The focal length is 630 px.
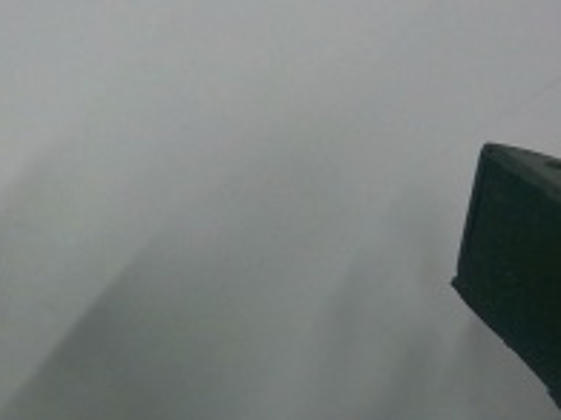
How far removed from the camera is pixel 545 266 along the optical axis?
0.09m

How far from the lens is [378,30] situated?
0.15 meters

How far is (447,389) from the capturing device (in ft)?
0.37

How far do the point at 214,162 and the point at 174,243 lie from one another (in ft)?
0.07

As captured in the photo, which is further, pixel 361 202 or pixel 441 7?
pixel 441 7

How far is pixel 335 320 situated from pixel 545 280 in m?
0.04

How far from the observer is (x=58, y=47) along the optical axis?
0.473 feet

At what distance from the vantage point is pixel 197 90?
0.460 ft

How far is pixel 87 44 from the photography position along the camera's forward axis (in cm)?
14.5

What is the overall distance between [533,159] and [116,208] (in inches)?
2.97

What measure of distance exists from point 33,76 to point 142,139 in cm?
3.3

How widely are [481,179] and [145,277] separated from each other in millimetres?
62

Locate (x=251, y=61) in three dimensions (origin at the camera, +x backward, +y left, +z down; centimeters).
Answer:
(-14.5, 0.7, -3.4)

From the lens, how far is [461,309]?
4.70 inches

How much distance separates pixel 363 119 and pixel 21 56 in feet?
0.27

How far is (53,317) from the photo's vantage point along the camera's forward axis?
11.3 cm

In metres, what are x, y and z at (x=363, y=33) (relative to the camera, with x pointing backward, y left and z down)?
(-0.150, -0.019, -0.041)

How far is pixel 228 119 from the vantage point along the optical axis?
13.7cm

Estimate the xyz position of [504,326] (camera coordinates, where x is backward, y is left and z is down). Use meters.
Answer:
(-0.095, -0.031, 0.017)

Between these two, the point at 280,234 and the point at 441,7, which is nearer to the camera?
the point at 280,234
